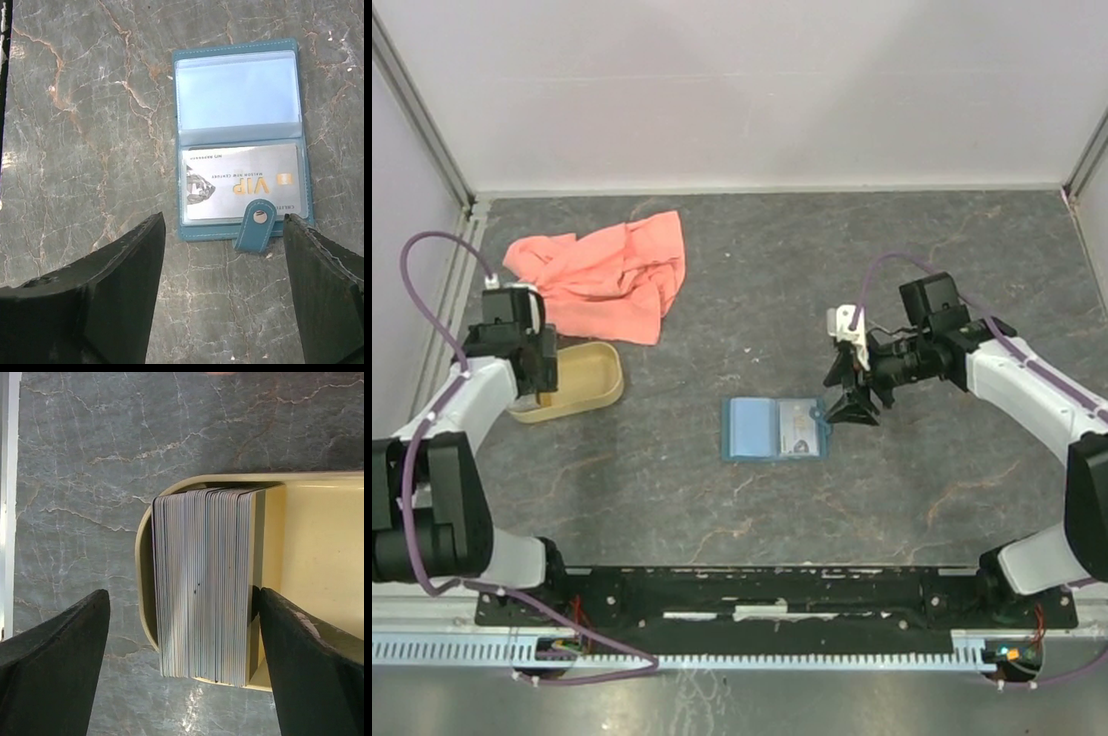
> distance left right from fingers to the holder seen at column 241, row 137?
Right 0.013 m.
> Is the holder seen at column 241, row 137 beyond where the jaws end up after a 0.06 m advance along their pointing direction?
Yes.
